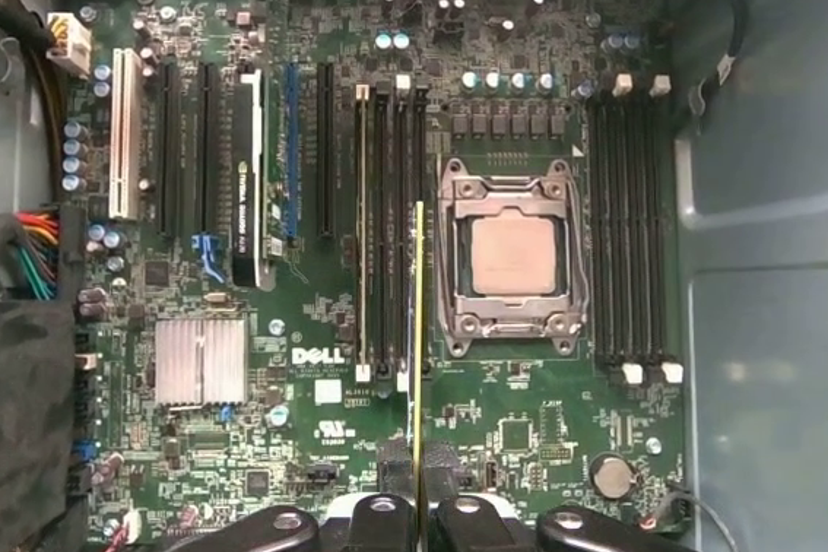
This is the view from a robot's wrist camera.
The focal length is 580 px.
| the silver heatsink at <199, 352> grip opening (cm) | 4 |
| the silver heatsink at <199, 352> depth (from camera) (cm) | 29 |
